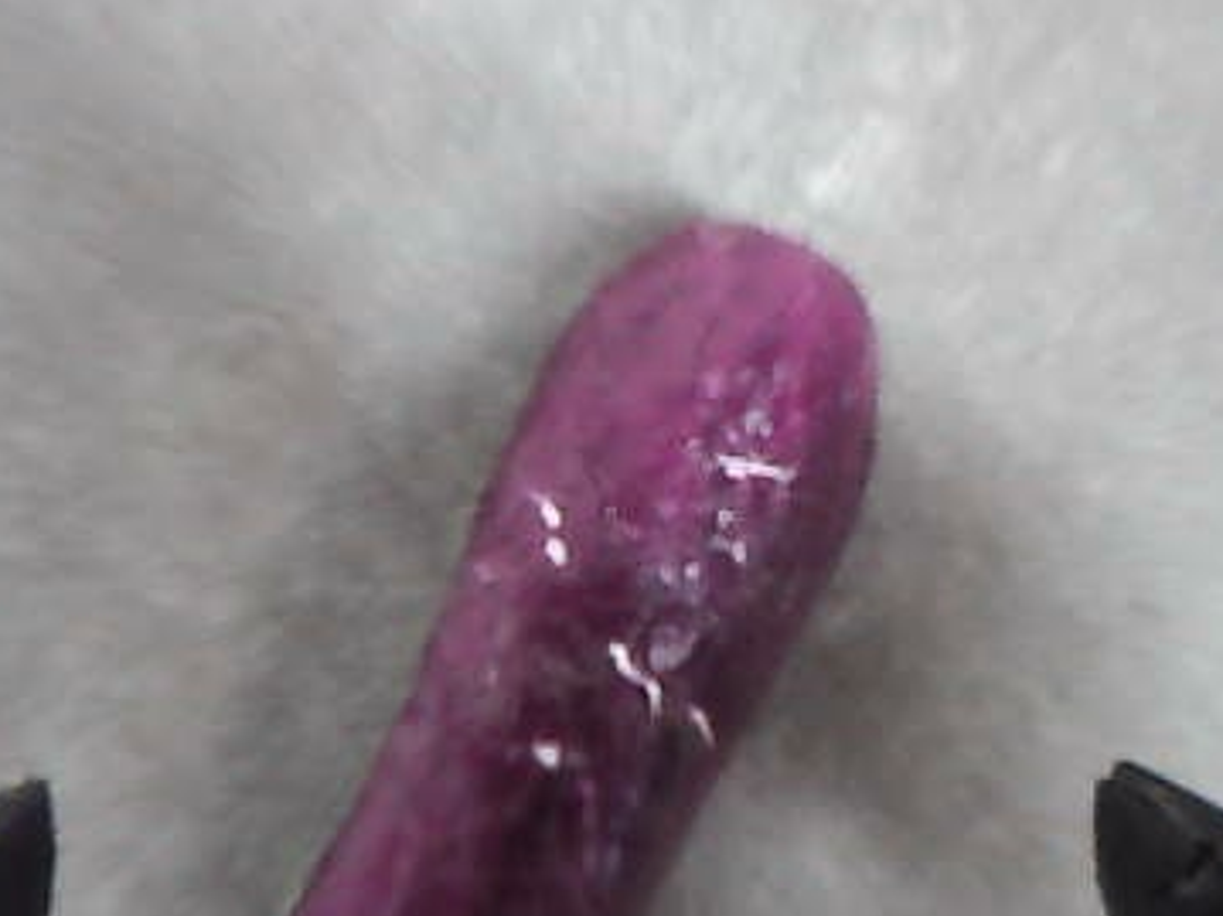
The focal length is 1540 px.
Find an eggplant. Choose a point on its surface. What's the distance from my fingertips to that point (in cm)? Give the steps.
Where the fingertips would meet: at (580, 822), depth ≈ 13.3 cm
Eggplant: at (608, 750), depth ≈ 17.0 cm
Ahead = object depth - fingertip depth = 17.0 - 13.3 = 3.7 cm
Right of the fingertips ≈ 0.3 cm
Down from the fingertips ≈ 0.0 cm
Distance = sqrt(ahead^2 + right^2 + down^2) = sqrt(3.7^2 + 0.3^2 + 0.0^2) = 3.7 cm
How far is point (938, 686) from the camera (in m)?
0.200
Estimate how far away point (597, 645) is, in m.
0.171
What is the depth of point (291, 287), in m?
0.225
